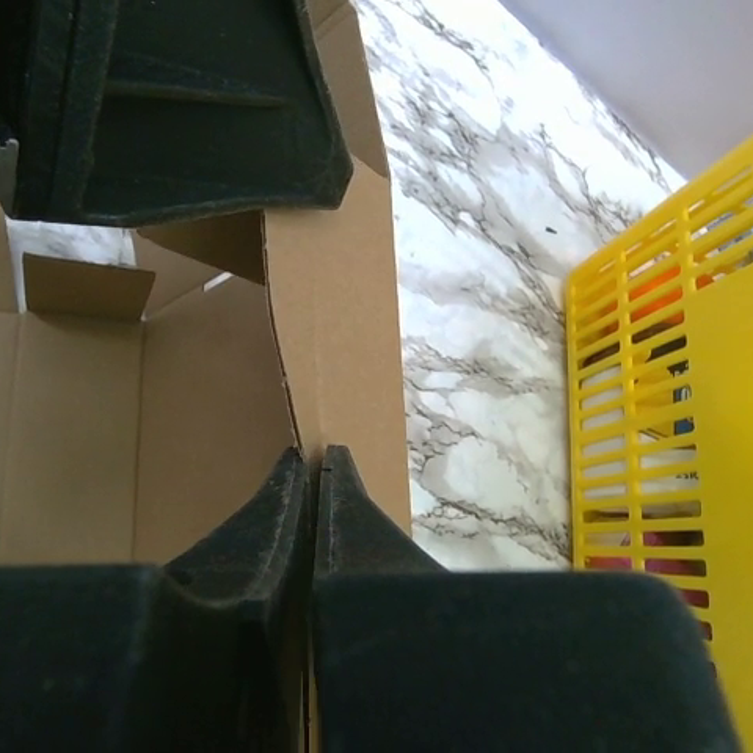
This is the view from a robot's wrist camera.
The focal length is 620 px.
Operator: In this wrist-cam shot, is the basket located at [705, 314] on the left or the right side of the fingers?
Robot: Measured against the claw, the basket located at [705, 314] lies right.
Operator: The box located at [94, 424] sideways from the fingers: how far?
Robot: Centering the tool tip on the box located at [94, 424] calls for a sideways translation of 11.7cm left.
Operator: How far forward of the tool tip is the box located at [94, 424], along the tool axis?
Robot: For the fingertips to be even with the box located at [94, 424], the arm must advance 10.2cm.
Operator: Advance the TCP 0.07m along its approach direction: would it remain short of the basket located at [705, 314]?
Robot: Yes
